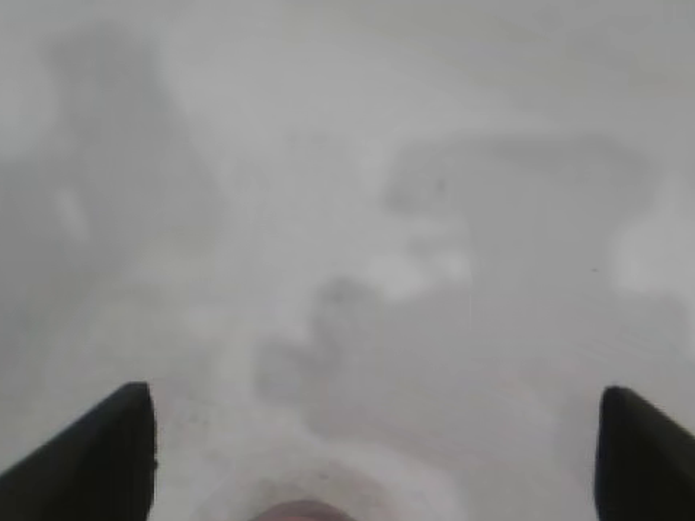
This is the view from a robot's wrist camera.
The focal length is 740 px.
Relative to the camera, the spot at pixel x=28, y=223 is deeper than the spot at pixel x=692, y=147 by 4.3 cm.
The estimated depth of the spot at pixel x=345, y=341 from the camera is 25.7 cm.
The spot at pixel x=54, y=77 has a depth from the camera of 27.8 cm.
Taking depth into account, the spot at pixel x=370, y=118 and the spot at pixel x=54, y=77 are 11.8 cm apart.
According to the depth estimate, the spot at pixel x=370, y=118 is 25.6 cm from the camera.
